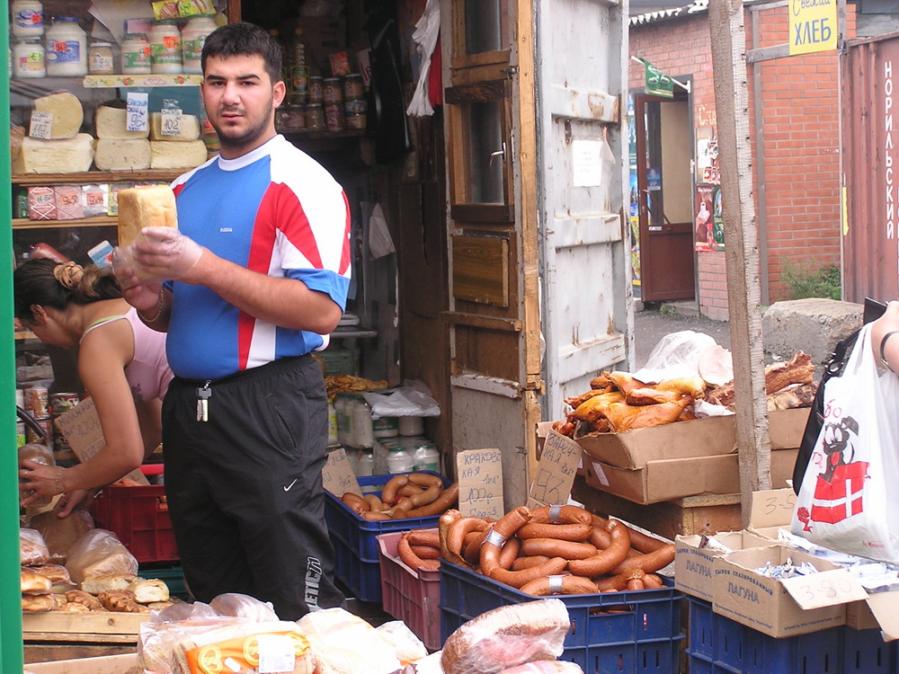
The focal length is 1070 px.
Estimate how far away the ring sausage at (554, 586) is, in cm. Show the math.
Endpoints: (519, 588), (596, 584)
Actual span ≈ 28.9 cm
Span in pixels = √((596 − 519)² + (588 − 584)²) = 77 px
Distance = focal length × actual span ÷ span in pixels = 1070 × 28.9 ÷ 77 = 401.6 cm
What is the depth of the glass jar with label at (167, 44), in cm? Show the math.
Endpoints: (163, 20), (167, 74)
Actual span ≈ 25.7 cm
Span in pixels = √((167 − 163)² + (74 − 20)²) = 54 px
Distance = focal length × actual span ÷ span in pixels = 1070 × 25.7 ÷ 54 = 509.2 cm
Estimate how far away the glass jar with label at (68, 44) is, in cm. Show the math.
Endpoints: (66, 17), (66, 77)
Actual span ≈ 27.9 cm
Span in pixels = 77 − 17 = 60 px
Distance = focal length × actual span ÷ span in pixels = 1070 × 27.9 ÷ 60 = 497.6 cm
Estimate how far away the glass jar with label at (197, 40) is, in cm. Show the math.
Endpoints: (205, 16), (184, 72)
Actual span ≈ 29.2 cm
Span in pixels = √((205 − 184)² + (72 − 16)²) = 60 px
Distance = focal length × actual span ÷ span in pixels = 1070 × 29.2 ÷ 60 = 520.7 cm
